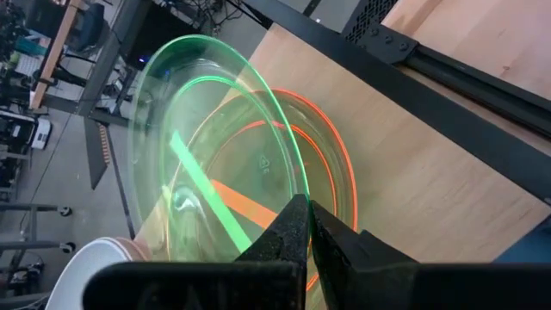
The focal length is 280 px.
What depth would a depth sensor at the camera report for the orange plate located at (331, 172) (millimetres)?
150
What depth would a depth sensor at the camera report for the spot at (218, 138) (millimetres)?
155
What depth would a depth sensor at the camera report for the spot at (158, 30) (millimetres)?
1970
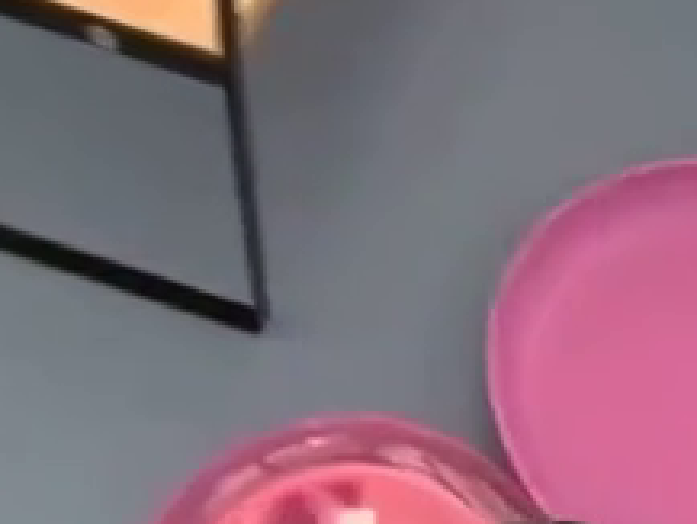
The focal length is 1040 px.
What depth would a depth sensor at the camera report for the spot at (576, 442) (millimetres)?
375
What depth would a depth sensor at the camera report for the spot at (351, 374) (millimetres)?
395
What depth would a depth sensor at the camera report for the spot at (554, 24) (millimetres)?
487
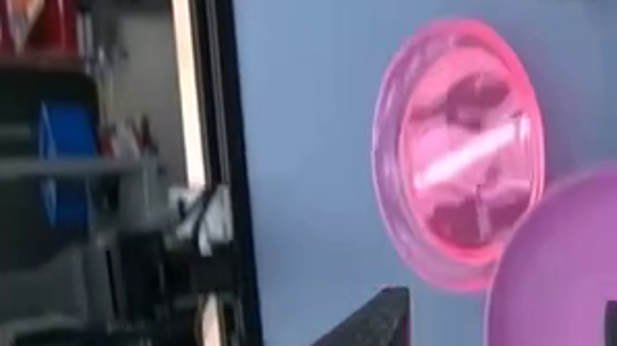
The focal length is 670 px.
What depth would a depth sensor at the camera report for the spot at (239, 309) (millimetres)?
693
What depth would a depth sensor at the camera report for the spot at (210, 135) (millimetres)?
728
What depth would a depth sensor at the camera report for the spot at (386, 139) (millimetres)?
457
